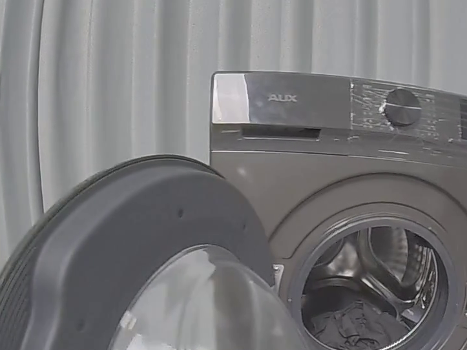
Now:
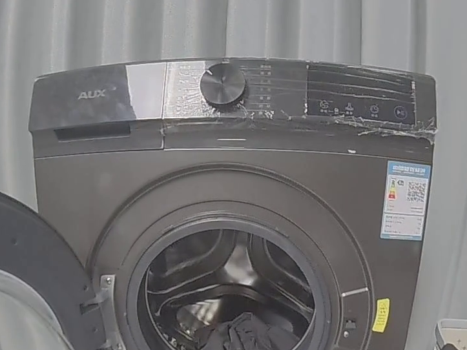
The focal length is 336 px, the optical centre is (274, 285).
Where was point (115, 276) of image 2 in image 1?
[284, 265]
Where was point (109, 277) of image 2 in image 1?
[278, 266]
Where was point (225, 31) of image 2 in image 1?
[311, 42]
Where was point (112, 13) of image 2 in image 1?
[204, 14]
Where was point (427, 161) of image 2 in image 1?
out of view
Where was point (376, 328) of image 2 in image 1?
out of view
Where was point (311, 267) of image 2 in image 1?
[450, 259]
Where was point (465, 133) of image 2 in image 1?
out of view
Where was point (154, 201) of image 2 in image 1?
[329, 199]
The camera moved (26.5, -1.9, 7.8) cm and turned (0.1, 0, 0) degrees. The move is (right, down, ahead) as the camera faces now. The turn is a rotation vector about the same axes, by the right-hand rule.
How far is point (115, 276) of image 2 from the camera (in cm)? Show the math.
Same point in image 1: (284, 265)
Lens distortion: too large to triangulate
Depth by eye ≈ 49.9 cm
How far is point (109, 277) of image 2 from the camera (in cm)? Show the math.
Same point in image 1: (278, 266)
Lens distortion: too large to triangulate
Depth by eye ≈ 49.8 cm
